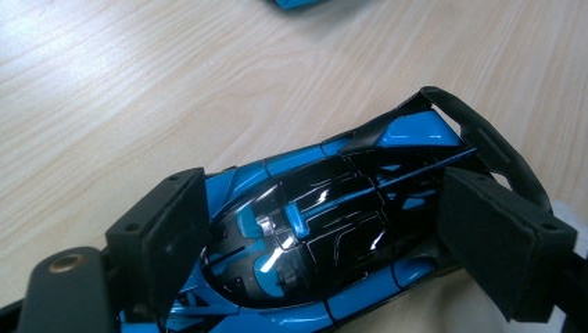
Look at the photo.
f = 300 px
Q1. I'd like to know which is nearer the camera: the surface at x=179, y=178 or the surface at x=88, y=231.
A1. surface at x=179, y=178

Q2. Who's farther from the camera here, the surface at x=501, y=106 or the surface at x=100, y=244?
A2. surface at x=501, y=106

Q3. the camera and the surface at x=185, y=181 more than 6.3 cm apart? Reply YES or NO.
A3. YES

Q4. Find the distance between the surface at x=501, y=106 and the surface at x=179, y=178. Report lengths in cm. Leave out the unit.
A4. 17.8

Q5. Judge whether the surface at x=533, y=158 lies more than 10 cm away from the camera. Reply YES or NO.
A5. YES

Q6. The surface at x=222, y=153 — depth in cm? Leave out the unit.
A6. 14.4

